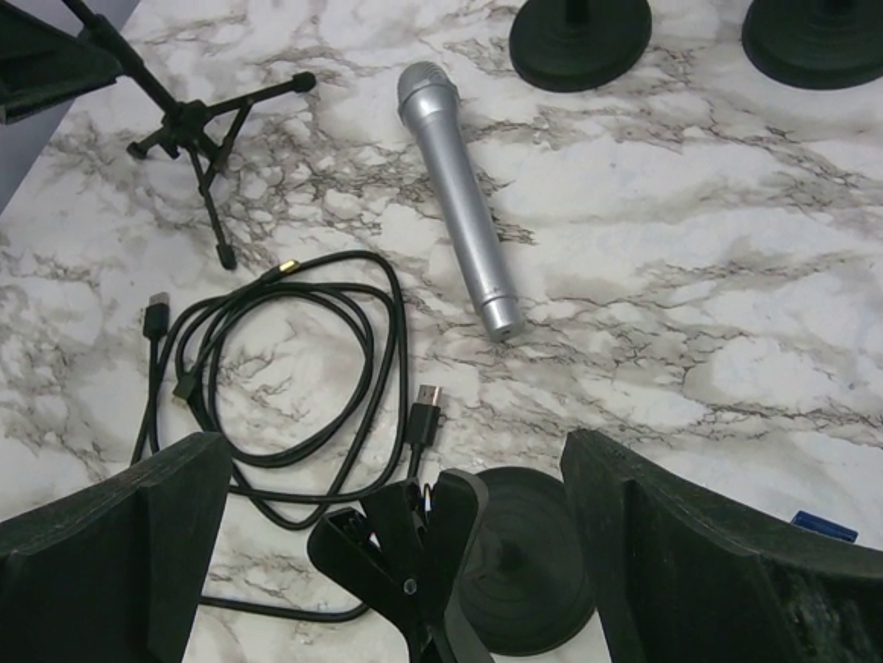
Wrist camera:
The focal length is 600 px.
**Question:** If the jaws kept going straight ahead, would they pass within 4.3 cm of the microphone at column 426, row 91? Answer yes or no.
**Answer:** No

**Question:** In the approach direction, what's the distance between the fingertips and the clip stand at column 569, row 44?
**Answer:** 40.7 cm

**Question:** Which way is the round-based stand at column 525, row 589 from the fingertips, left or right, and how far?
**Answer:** Right: 6.8 cm

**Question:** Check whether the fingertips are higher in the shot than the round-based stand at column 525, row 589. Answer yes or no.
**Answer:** Yes

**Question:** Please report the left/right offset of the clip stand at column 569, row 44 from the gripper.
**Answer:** Right: 12.6 cm

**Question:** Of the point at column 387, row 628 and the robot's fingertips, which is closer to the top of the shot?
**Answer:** The robot's fingertips

